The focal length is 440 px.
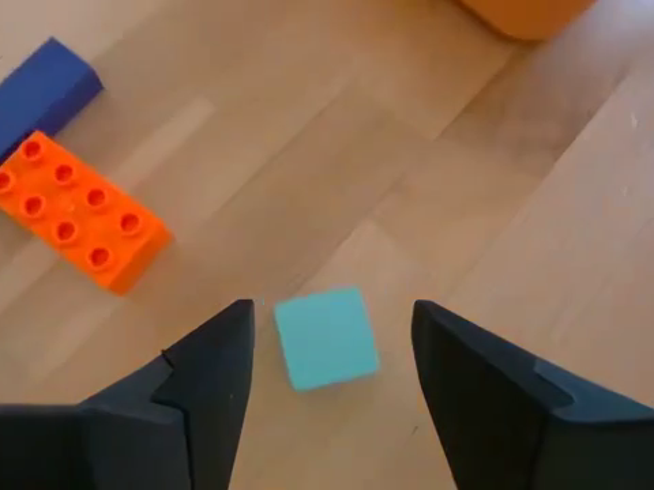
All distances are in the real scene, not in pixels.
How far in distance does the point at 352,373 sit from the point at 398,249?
0.06 m

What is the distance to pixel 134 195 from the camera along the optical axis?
7.09 inches

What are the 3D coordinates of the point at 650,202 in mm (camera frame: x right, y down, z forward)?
(146, -19, 211)

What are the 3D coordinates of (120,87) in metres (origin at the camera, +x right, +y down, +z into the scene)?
(-0.094, -0.072, 0.193)

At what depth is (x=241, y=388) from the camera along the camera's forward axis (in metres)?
0.09

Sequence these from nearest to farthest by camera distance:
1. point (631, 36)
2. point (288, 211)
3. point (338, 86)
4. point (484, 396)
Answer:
point (484, 396), point (288, 211), point (338, 86), point (631, 36)

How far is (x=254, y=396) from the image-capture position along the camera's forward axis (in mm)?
165

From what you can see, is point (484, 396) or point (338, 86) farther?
point (338, 86)

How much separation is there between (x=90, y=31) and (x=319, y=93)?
112 millimetres

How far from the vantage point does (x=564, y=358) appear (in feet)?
0.61

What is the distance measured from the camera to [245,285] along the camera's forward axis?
0.18 meters

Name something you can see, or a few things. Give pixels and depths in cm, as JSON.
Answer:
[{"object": "orange-red brick", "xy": [76, 211], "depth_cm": 16.0}, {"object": "blue-purple block", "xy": [6, 121], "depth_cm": 16.6}, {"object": "mint-green block", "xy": [326, 338], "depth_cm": 14.7}]

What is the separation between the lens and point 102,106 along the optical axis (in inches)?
7.44

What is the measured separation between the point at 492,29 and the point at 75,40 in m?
0.20

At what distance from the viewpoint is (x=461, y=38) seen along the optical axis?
22.3 centimetres

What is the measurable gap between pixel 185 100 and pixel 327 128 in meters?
0.07

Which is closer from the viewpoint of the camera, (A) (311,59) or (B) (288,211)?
(B) (288,211)

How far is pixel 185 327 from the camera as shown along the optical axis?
0.552 ft
